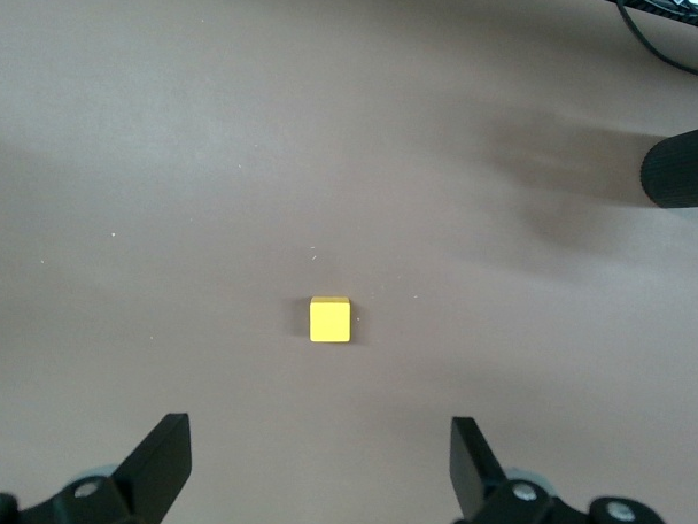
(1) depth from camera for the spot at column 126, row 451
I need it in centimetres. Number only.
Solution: 61.5
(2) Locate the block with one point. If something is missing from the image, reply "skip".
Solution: column 331, row 320
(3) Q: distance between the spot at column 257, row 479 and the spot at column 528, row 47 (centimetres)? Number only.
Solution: 69.8
